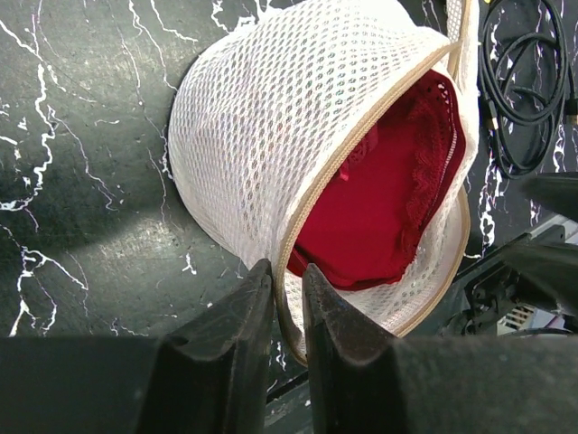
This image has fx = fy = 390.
Question: Between pixel column 161, row 109 and pixel column 306, row 382, how much farther out is the latter (cm)? Roughly is fine. Don't use digits.
Answer: Ten centimetres

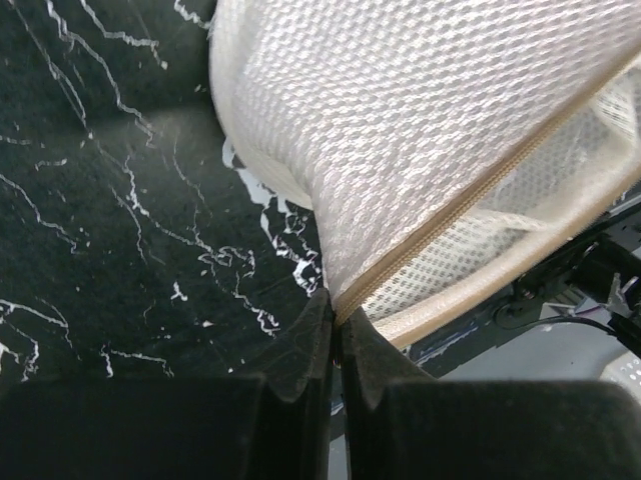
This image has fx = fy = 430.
Question: Between pixel column 377, row 274 and pixel column 254, row 322, how much farther out is the latter (cm)? Roughly is fine. Don't use digits.
Answer: Twenty centimetres

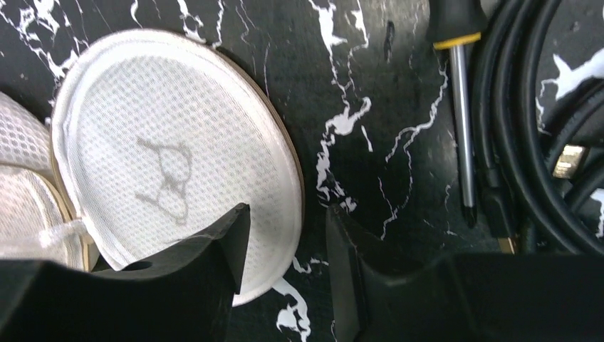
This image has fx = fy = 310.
Question: Between pixel column 366, row 254 and pixel column 231, row 63, how much farther out is the latter (cm)? Roughly is fine. Don't use digits.
Answer: Six centimetres

